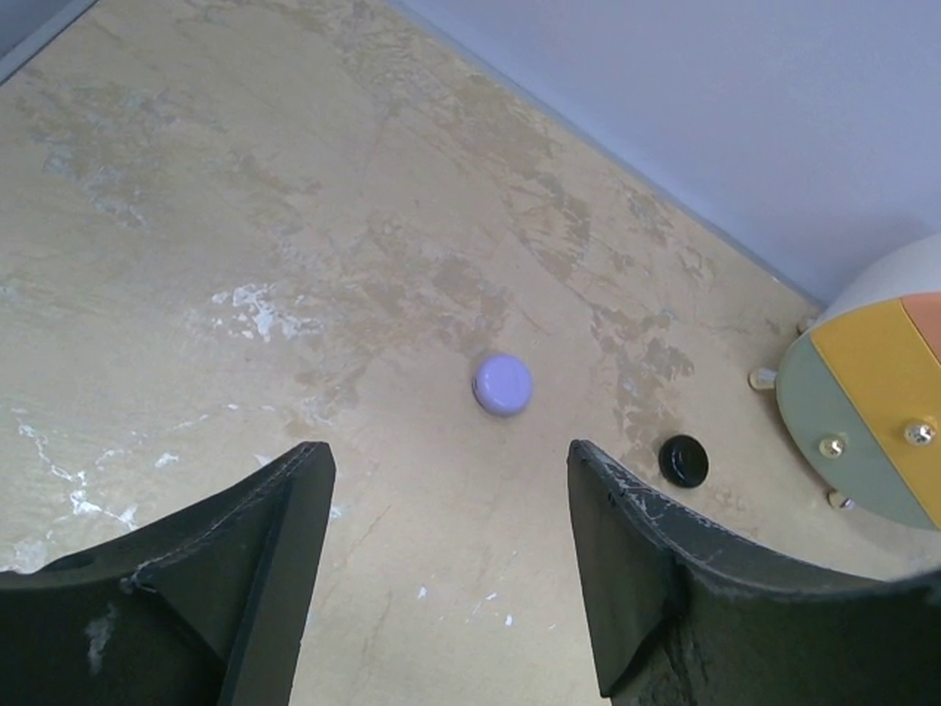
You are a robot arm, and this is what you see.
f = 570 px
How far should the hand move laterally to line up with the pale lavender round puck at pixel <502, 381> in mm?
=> My estimate is 29 mm right.
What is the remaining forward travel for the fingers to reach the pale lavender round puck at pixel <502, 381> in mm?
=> Still 212 mm.
